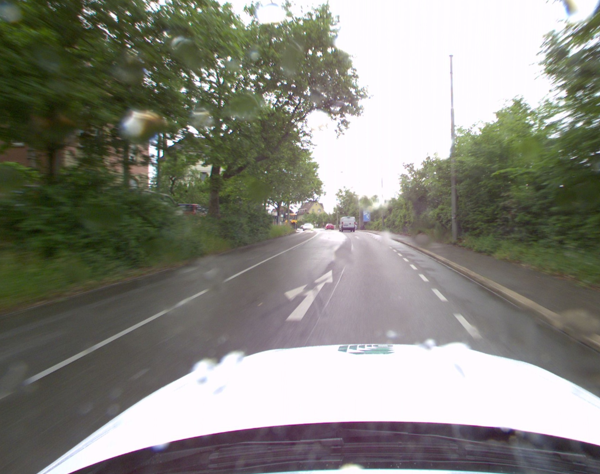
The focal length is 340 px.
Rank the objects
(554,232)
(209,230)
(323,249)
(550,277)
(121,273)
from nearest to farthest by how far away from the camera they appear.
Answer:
(550,277) < (554,232) < (121,273) < (323,249) < (209,230)

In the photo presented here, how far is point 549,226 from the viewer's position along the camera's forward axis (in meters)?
8.37

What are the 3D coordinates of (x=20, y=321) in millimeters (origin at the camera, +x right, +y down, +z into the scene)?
(-5067, 1511, 7479)

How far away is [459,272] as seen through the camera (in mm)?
8927

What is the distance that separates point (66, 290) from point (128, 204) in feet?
12.1

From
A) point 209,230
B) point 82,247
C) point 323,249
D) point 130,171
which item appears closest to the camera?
point 82,247

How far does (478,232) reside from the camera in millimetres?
14488

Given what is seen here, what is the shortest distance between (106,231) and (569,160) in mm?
11941

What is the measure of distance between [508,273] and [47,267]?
36.5ft

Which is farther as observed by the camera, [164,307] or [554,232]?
[554,232]

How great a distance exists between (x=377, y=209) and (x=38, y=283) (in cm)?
5698

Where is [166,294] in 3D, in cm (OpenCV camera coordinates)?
(-276, 120, 805)

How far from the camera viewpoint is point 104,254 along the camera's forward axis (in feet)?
35.5

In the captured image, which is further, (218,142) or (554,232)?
(218,142)

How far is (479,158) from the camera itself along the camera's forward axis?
41.2 ft

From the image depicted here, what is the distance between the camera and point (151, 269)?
39.6 ft

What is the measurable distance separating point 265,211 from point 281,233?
6.79 m

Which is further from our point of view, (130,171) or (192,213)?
(192,213)

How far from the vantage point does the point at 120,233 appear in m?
10.9

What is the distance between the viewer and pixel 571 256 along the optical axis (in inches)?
260

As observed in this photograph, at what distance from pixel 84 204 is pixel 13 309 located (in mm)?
3499

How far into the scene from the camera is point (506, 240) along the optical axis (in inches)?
437

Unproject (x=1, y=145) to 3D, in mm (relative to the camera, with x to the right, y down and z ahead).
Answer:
(-9420, -2986, 12742)
